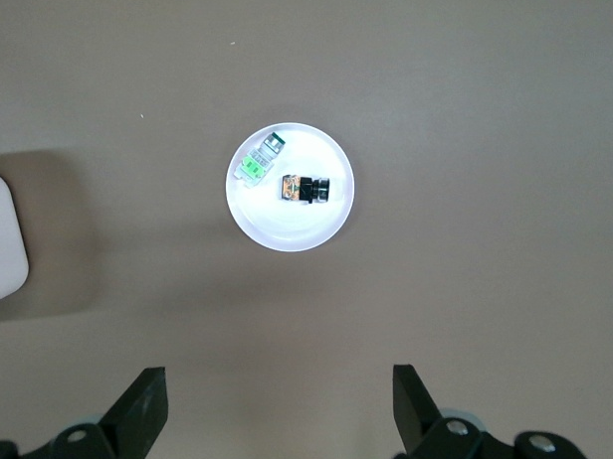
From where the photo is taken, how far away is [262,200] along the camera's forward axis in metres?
0.571

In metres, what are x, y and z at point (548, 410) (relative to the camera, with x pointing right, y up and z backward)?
(0.393, -0.294, -0.617)

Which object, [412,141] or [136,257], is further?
[136,257]

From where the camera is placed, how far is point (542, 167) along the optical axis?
556 millimetres

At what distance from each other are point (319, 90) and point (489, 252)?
347mm

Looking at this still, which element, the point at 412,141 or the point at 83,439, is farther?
the point at 412,141

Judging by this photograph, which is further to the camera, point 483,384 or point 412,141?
point 483,384

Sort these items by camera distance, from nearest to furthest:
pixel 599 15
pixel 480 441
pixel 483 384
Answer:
pixel 480 441
pixel 599 15
pixel 483 384

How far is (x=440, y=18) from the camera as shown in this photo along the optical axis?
528 mm

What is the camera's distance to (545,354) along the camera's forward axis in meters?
0.601

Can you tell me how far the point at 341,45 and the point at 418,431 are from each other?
52.9cm

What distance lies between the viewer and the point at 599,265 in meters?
0.577

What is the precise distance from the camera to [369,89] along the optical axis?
54.6 cm

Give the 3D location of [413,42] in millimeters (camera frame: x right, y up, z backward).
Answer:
(148, 260, -534)

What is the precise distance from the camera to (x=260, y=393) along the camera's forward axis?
2.047 ft

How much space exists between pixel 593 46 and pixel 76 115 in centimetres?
73.8

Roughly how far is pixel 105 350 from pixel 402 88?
61.3 cm

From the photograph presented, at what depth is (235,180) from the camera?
22.06 inches

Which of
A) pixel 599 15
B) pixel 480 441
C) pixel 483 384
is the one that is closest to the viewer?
pixel 480 441

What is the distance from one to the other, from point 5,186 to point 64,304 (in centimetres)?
19.9

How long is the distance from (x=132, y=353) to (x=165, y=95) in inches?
16.03

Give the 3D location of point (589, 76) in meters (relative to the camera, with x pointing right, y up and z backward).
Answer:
(0.394, 0.213, -0.535)

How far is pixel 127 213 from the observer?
0.582 meters
